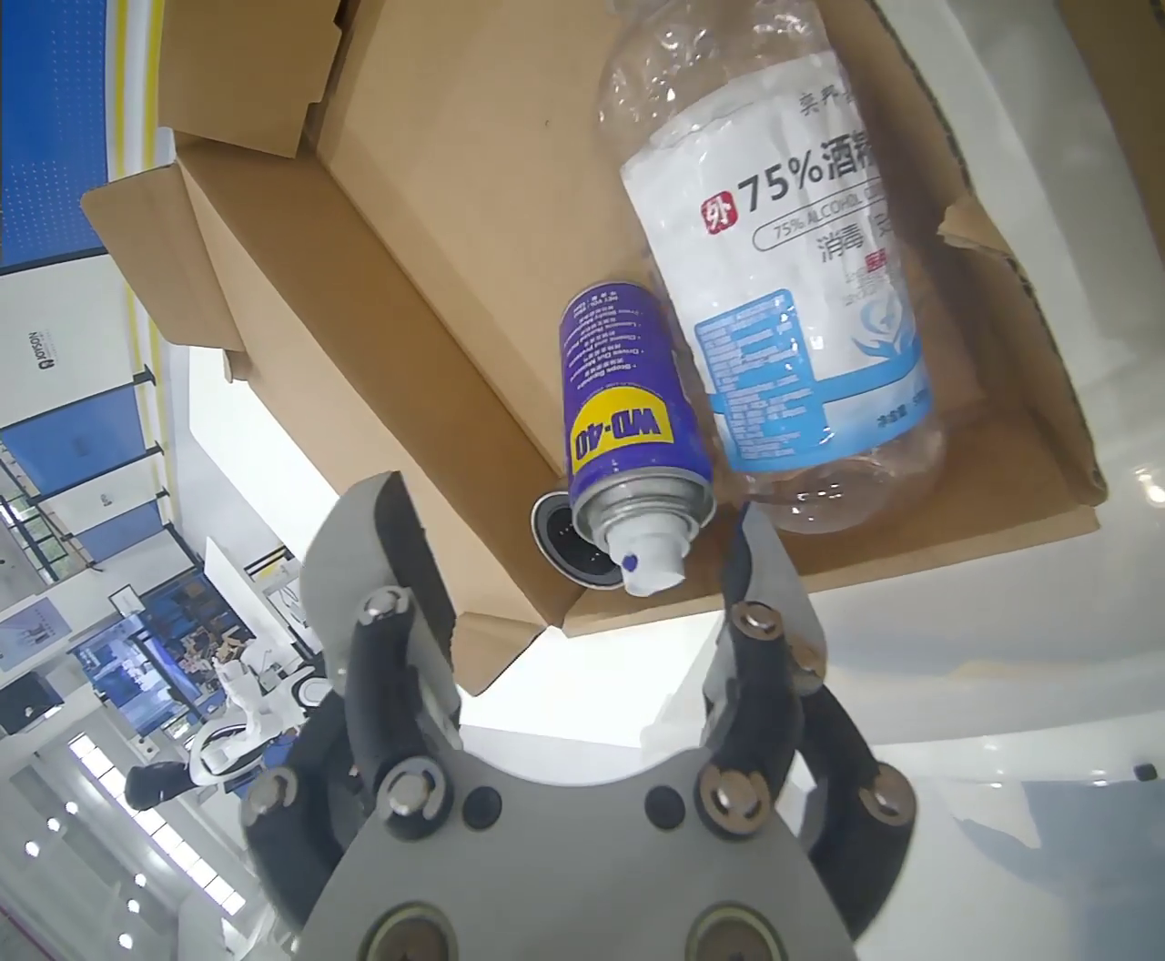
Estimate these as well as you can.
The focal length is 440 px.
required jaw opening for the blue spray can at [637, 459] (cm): 4
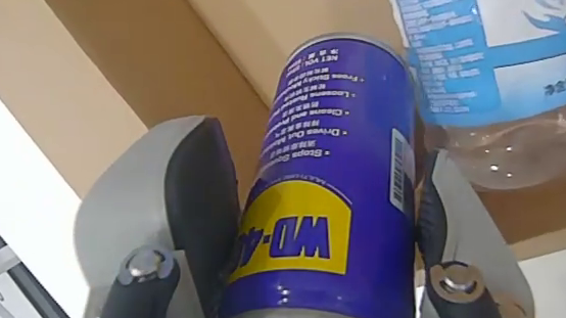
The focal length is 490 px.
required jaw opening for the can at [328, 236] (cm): 4
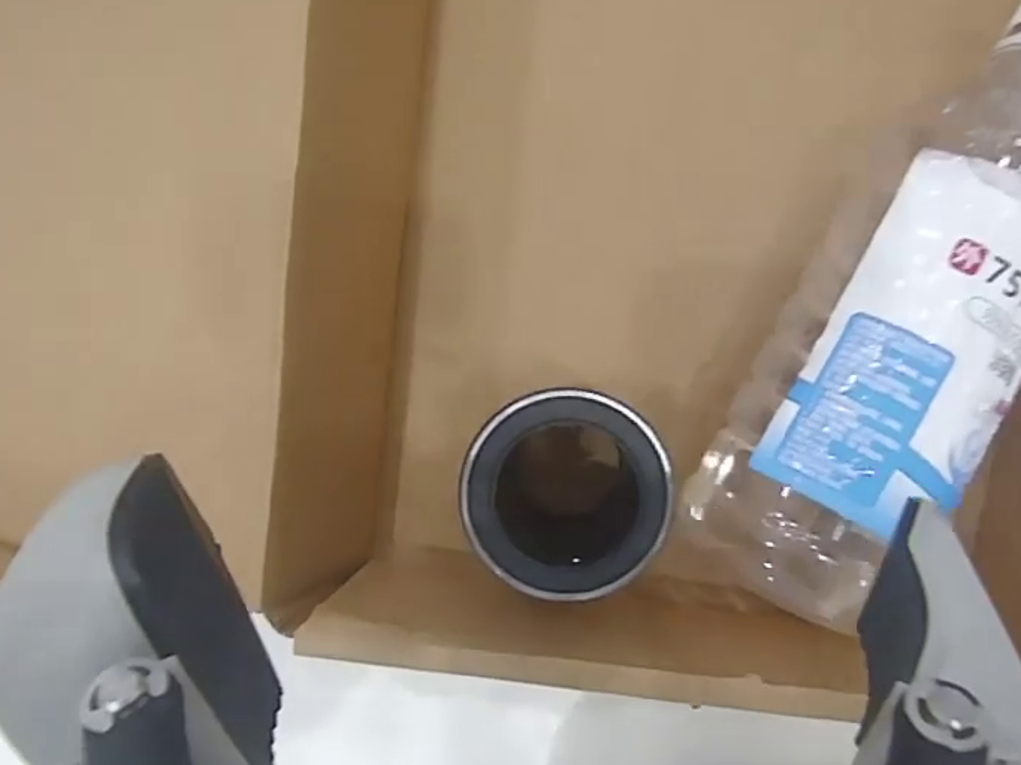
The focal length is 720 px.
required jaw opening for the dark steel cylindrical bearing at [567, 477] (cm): 5
